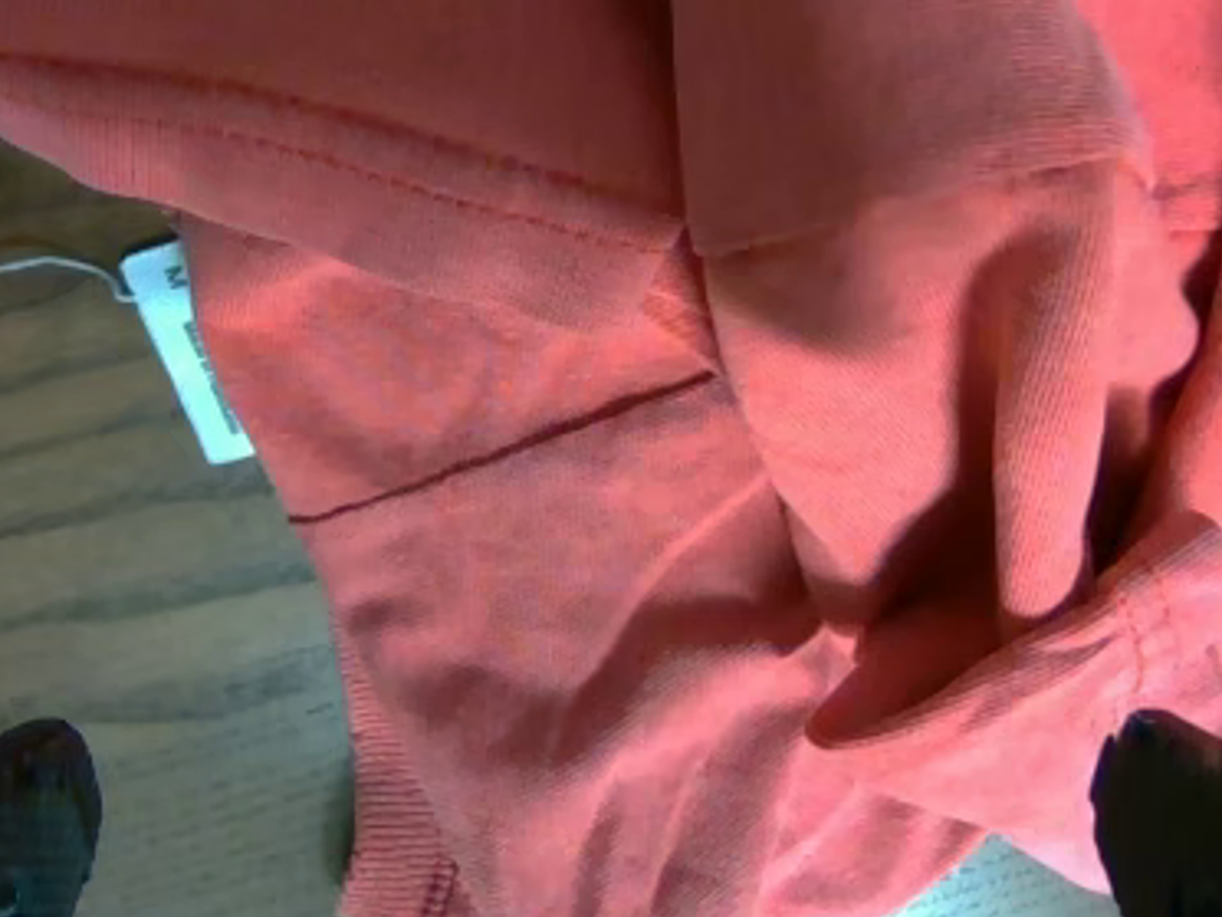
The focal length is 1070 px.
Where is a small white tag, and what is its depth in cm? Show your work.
Pixel: (156, 277)
Opposite edges: (148, 251), (224, 461)
Size in pixels = √((224 - 148)² + (461 - 251)²) = 223 px
Physical size ≈ 3.2 cm
Depth = focal length × physical size / size in pixels = 1070 × 3.2 / 223 = 15.4 cm
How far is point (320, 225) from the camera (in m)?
0.121
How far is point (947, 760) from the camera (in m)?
0.143
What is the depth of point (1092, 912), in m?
0.211
